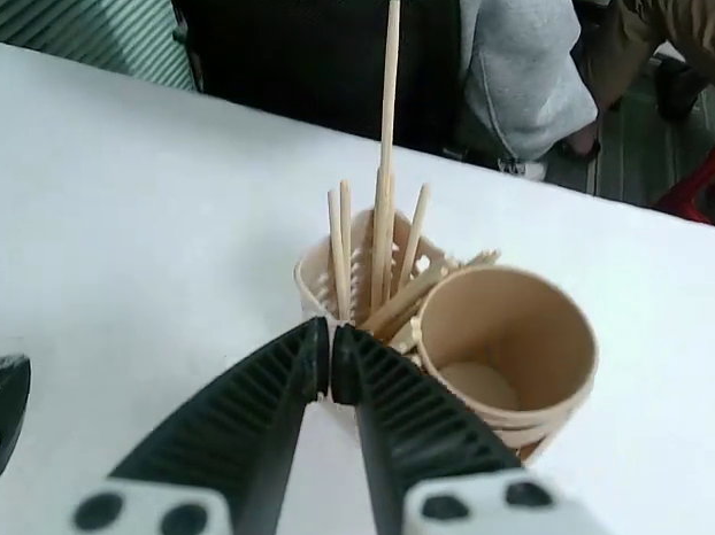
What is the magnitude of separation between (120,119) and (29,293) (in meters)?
0.236

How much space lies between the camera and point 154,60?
1.155m

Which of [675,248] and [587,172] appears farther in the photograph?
[587,172]

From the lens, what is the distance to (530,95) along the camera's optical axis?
530mm

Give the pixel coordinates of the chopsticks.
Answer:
(385,162)

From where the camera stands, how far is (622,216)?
49.3 centimetres

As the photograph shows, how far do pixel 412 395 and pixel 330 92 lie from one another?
56.0cm

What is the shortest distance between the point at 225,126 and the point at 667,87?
64.87 inches

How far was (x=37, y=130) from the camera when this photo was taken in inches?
22.42

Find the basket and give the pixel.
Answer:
(315, 271)

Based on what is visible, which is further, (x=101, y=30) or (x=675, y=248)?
(x=101, y=30)

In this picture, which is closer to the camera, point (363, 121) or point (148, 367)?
point (148, 367)

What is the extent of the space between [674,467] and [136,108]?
2.050 ft

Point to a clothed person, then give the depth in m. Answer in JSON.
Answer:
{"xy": [522, 57], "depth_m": 0.499}

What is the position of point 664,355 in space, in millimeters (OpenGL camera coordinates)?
(248, -71, -416)

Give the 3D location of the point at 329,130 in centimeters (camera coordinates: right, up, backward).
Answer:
(-3.1, 15.3, -57.9)

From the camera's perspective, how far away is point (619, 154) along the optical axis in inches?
61.05

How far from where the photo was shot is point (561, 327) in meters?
0.226

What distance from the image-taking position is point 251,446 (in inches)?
3.60

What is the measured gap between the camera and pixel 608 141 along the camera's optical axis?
1.581 m
